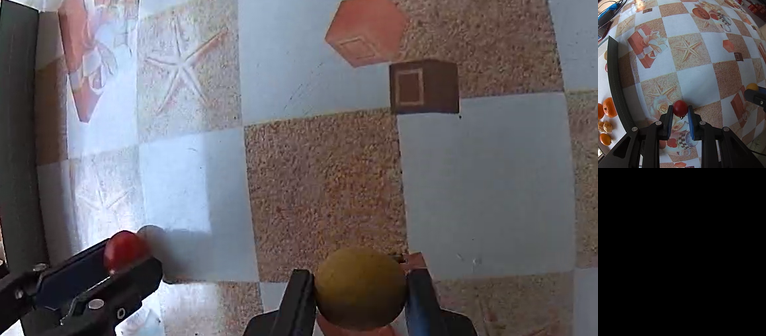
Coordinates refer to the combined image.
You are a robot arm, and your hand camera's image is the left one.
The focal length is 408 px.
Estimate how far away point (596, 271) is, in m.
0.153
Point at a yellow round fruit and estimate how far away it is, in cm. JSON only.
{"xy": [361, 289], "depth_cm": 10.5}
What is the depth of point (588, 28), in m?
0.149
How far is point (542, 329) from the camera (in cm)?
16.0
